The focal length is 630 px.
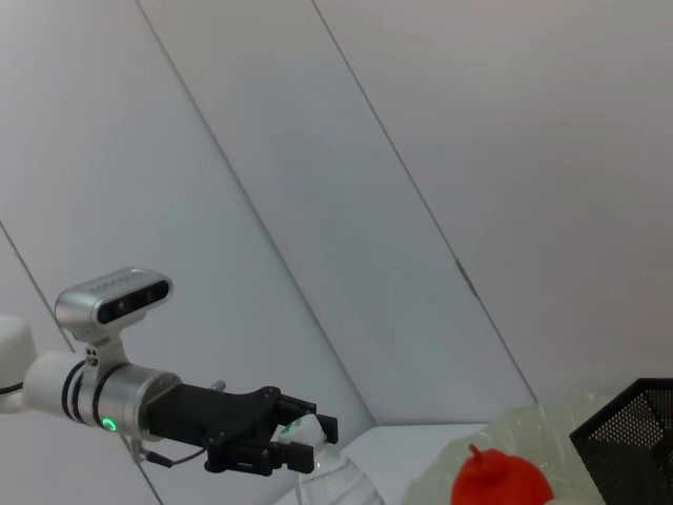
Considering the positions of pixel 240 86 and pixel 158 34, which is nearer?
pixel 240 86

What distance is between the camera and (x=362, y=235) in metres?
0.844

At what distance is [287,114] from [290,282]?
0.316 meters

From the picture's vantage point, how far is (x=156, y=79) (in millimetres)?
1024

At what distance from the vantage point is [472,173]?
643 millimetres

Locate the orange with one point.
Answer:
[501,484]

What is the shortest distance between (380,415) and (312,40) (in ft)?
1.957

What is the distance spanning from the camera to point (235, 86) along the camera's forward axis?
928 millimetres

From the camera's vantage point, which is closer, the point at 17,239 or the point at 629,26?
the point at 629,26

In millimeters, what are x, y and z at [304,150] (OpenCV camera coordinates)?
(-53, -140, 862)

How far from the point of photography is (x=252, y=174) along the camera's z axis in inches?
39.58

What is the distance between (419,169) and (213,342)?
46.2 cm

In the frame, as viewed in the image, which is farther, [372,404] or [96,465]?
[372,404]

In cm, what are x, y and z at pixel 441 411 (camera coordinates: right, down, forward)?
(13.6, 22.0, 88.9)

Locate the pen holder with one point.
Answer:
(631, 442)

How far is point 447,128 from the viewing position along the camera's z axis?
0.643 m

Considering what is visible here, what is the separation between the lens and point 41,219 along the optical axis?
2.984 feet

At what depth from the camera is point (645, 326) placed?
569 mm

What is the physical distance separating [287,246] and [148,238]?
213 millimetres
